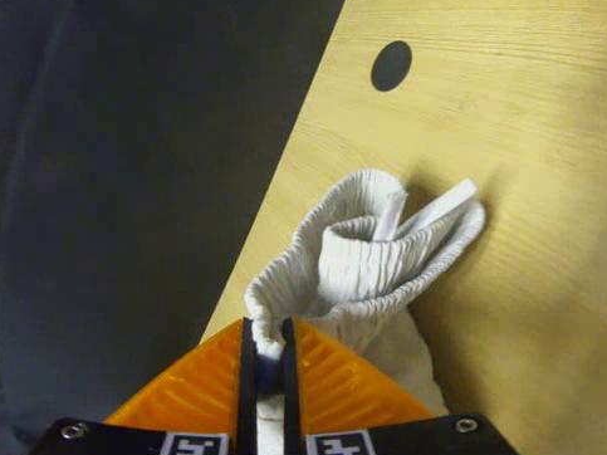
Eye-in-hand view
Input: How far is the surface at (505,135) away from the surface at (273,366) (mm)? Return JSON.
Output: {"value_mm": 208}
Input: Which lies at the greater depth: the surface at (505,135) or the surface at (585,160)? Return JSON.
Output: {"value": "surface at (505,135)"}
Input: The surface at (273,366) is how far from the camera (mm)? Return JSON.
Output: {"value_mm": 122}
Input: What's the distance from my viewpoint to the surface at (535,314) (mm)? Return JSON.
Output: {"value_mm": 193}
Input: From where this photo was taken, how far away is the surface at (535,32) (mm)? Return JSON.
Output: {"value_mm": 207}
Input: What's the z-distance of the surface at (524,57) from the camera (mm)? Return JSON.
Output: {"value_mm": 217}
